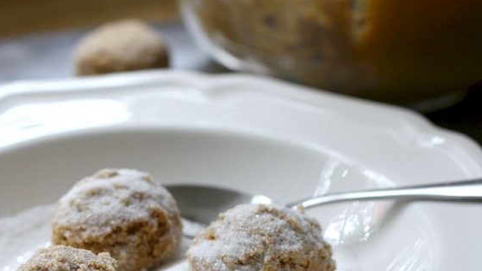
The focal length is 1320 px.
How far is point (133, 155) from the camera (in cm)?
41.9
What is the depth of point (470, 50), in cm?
45.5
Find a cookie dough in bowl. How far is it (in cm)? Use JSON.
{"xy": [262, 261], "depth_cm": 34.0}
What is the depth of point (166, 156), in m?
0.420
